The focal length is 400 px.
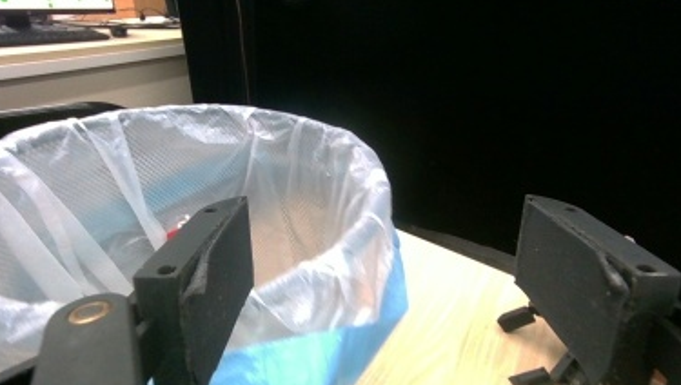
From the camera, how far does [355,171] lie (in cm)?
26.0

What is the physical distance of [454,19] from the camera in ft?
4.006

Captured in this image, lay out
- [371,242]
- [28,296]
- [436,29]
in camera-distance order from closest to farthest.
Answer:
[371,242] → [28,296] → [436,29]

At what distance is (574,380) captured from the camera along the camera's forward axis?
0.374 meters

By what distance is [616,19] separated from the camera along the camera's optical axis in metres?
1.005

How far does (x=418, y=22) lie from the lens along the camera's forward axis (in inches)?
50.78

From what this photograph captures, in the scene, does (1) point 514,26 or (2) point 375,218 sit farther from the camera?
(1) point 514,26

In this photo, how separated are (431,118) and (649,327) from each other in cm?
139.3

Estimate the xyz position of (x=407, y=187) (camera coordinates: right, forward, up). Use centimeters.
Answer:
(26.8, 156.8, 1.8)

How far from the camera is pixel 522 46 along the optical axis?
1151 millimetres

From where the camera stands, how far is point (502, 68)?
120.7 cm

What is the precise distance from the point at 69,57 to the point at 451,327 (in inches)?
61.17

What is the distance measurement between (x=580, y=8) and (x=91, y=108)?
1.210 m

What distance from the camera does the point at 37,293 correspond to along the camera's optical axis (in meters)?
0.249

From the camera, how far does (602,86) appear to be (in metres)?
1.087

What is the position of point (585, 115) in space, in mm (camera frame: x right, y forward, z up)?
(719, 1139, 227)

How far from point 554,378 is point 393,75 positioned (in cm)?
119.6

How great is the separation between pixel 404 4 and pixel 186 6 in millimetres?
741

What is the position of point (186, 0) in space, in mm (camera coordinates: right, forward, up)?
(-526, 1351, 654)

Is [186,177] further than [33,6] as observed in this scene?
No

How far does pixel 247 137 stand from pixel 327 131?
0.077 meters

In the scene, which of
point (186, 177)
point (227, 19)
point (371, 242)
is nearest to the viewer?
point (371, 242)
